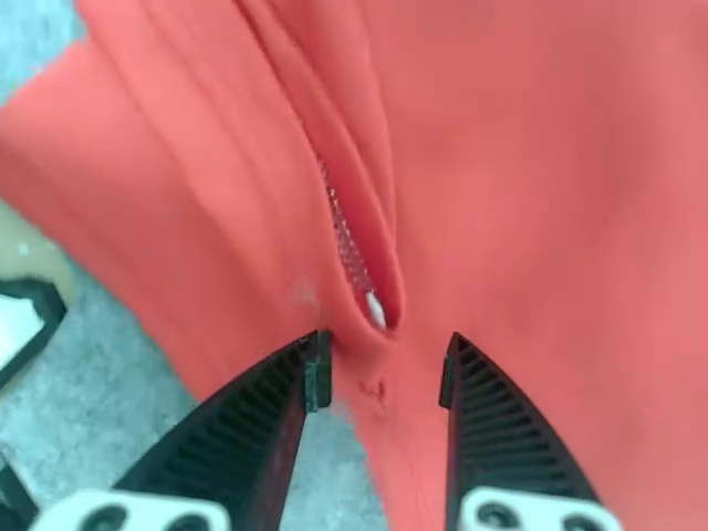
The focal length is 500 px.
Query: How far away from the viewer does the red shirt near (531, 199) sit in cm?
Result: around 14.1 cm
Query: Nearer to camera: pixel (487, 290), or pixel (667, 503)?
Result: pixel (487, 290)
Query: Say how much deeper pixel (502, 23) sits than pixel (151, 464). [cm]
Result: around 3.9 cm
